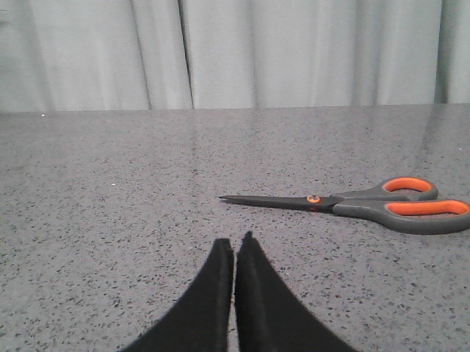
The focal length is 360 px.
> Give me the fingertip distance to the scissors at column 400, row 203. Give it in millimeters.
~220 millimeters.
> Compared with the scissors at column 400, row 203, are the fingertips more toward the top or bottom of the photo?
Bottom.
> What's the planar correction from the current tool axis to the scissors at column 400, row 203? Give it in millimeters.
Right: 135 millimeters, down: 62 millimeters.
